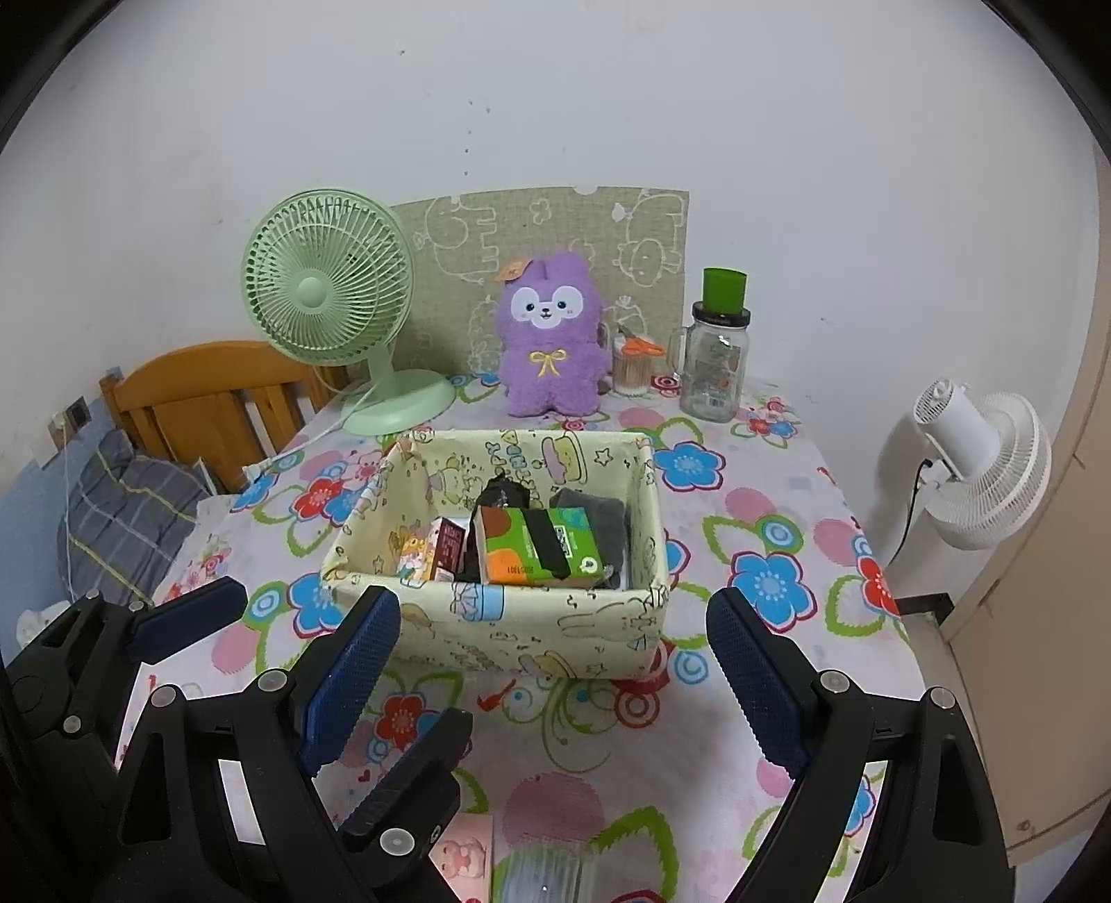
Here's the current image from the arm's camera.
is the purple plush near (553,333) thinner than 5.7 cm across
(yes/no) No
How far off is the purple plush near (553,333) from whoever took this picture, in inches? Approx. 19.6 in
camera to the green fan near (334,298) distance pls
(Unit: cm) Approx. 38.1 cm
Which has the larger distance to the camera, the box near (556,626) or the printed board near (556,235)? The printed board
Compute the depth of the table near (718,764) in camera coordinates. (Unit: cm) Approx. 20.3 cm
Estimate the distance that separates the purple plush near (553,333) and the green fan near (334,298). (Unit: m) Approx. 0.259 m
